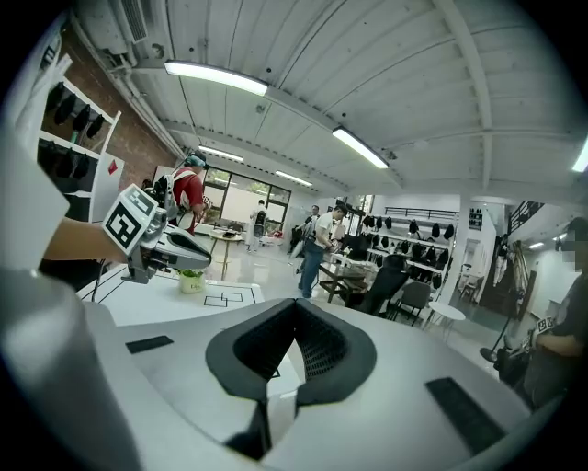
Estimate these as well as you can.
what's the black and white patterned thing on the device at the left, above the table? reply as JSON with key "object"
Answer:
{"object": "fiducial marker"}
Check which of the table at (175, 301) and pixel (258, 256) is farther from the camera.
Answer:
Pixel (258, 256)
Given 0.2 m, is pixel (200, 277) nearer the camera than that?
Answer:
No
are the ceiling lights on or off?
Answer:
on
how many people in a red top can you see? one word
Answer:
One
